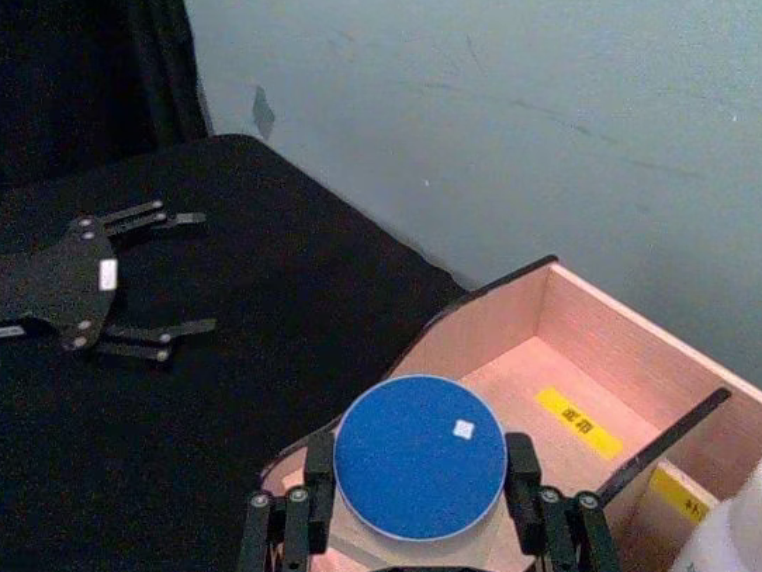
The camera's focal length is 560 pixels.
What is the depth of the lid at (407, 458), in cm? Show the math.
Physical size ≈ 4.6 cm
Edges: (333, 458), (506, 458)
Size in the image = 506 - 333 = 173 px
Distance = focal length × physical size / size in the image = 560 × 4.6 / 173 = 14.9 cm
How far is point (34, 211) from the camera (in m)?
0.64
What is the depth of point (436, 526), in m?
0.14
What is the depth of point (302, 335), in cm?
46.6
